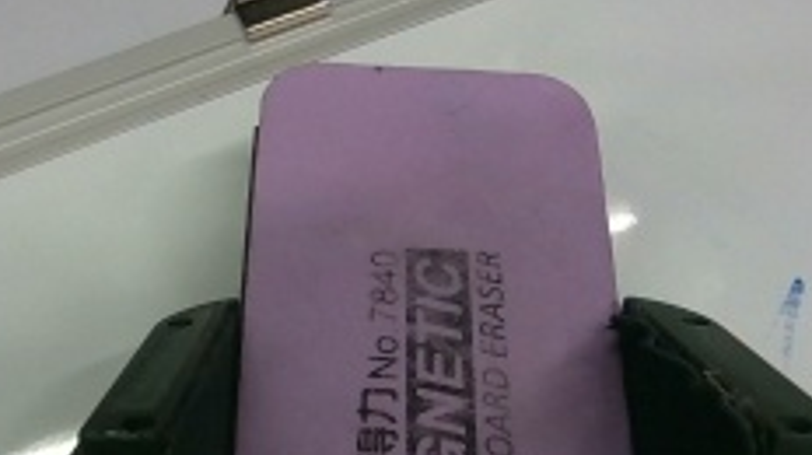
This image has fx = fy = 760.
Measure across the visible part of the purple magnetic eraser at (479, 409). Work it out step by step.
Physical size ≈ 4.3 cm
Edges: (239, 409), (624, 409)
Apparent size = 624 - 239 = 385 px
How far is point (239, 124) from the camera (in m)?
0.143
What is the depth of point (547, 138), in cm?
9.8
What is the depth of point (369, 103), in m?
0.099
